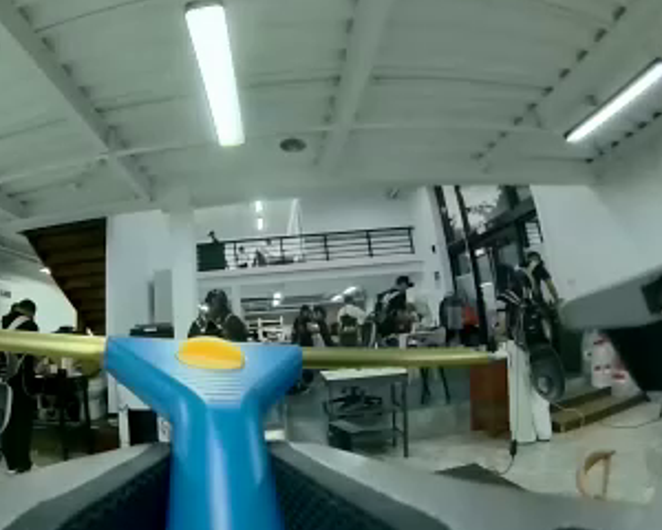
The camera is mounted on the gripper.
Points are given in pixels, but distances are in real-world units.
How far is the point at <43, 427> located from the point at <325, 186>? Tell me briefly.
They're about 388cm apart.

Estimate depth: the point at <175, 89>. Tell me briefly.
Its depth is about 200cm.

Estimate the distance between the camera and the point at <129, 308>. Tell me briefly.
Roughly 328cm from the viewpoint.

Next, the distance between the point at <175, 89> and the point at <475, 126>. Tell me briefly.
My estimate is 247cm.

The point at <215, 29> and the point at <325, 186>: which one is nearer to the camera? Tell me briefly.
I'd say the point at <215, 29>.

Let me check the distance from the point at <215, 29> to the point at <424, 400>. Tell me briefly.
367cm or so.

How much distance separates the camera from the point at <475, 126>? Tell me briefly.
About 291cm.

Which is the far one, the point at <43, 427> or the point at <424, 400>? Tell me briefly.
That's the point at <424, 400>.

